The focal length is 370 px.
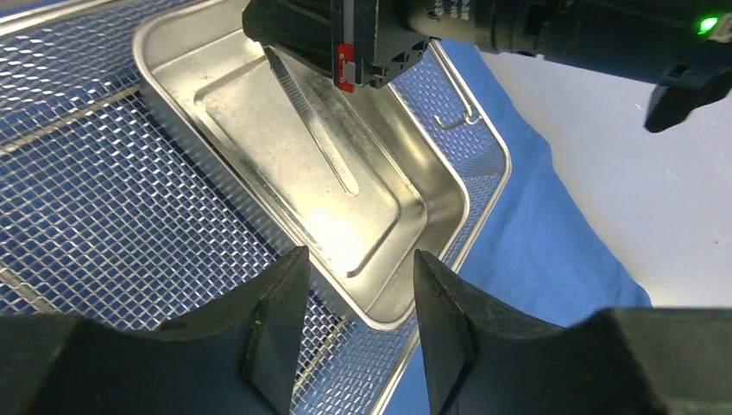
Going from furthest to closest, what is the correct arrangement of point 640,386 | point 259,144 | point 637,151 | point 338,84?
point 637,151 → point 259,144 → point 338,84 → point 640,386

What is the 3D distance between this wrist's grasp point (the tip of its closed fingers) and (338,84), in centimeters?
7.3

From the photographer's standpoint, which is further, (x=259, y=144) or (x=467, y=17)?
(x=259, y=144)

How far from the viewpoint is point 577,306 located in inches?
19.45

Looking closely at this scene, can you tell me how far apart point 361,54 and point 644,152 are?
508mm

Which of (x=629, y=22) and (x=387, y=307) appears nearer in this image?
(x=629, y=22)

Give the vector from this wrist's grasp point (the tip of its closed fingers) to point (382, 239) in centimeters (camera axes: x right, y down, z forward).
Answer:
(1.7, 0.7, 16.6)

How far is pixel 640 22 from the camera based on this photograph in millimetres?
104

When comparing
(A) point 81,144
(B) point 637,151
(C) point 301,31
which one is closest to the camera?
(C) point 301,31

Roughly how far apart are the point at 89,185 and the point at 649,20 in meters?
0.255

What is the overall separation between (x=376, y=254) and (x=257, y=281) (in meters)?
0.208

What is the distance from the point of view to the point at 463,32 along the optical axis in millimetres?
136

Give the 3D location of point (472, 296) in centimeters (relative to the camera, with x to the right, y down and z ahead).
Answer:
(2.7, 2.1, 9.3)

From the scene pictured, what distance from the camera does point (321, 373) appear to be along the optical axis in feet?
0.841

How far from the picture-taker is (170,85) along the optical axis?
241 millimetres

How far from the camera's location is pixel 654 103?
0.130m

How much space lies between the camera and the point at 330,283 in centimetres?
23.3

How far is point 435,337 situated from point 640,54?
0.341 ft

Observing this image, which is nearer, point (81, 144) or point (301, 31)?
point (301, 31)

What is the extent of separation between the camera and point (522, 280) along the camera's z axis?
0.432 meters

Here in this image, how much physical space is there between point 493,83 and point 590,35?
16.67 inches

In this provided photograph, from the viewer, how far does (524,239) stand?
1.486ft

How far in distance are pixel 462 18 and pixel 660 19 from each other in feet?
0.190

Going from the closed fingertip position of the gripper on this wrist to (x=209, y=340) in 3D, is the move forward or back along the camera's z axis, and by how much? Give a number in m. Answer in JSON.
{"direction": "back", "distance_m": 0.093}

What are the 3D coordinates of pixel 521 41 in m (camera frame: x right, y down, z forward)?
(0.054, -0.058, 0.127)

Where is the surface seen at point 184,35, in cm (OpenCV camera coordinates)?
(-11.5, -11.0, 23.4)

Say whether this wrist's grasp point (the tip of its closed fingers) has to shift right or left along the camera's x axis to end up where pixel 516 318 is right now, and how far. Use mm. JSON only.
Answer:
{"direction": "right", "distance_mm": 34}
